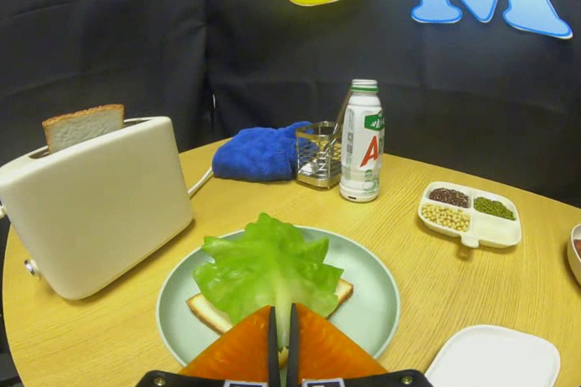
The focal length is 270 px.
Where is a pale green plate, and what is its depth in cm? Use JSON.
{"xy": [365, 316], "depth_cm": 21.0}
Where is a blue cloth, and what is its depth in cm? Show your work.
Pixel: (257, 154)
Endpoints: (212, 160), (295, 150)
Span in pixels = sqrt((295 - 212)**2 + (160 - 150)**2) = 84 px
Physical span ~ 15.9 cm
Depth = focal length * physical span / span in pixels = 270 * 15.9 / 84 = 51.1 cm
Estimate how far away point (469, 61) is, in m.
0.39
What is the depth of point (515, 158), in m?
0.41
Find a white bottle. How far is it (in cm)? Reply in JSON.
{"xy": [365, 123], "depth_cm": 35.9}
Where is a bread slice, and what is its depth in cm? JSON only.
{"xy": [74, 128], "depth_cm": 22.9}
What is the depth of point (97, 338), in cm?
18.5
